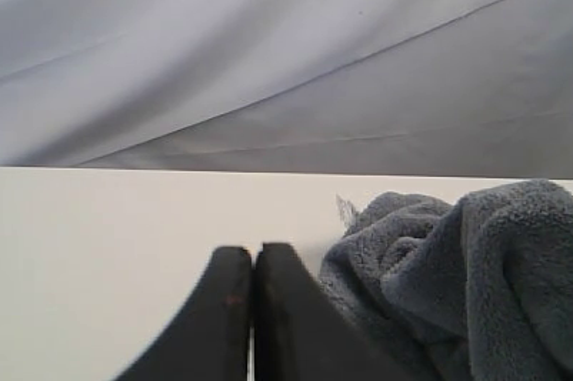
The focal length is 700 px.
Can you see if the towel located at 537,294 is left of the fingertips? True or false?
false
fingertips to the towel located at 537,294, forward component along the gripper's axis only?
The towel located at 537,294 is 9.5 centimeters ahead.
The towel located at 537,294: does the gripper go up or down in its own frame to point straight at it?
It's down.
